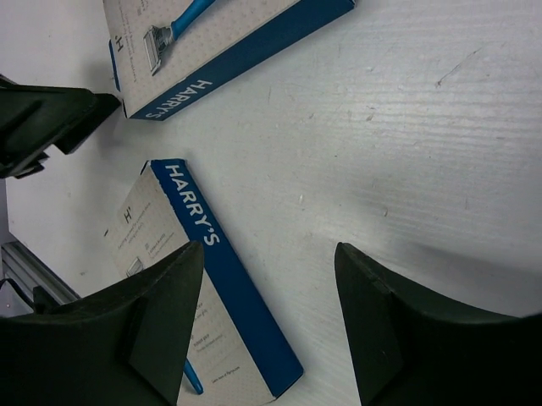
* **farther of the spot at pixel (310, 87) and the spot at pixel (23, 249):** the spot at pixel (23, 249)
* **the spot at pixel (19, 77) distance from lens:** 50.9 cm
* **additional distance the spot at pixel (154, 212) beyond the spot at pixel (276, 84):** 4.2 cm
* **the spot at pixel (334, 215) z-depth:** 19.7 cm
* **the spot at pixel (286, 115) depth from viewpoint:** 21.1 cm
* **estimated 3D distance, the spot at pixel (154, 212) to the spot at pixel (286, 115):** 12.5 cm
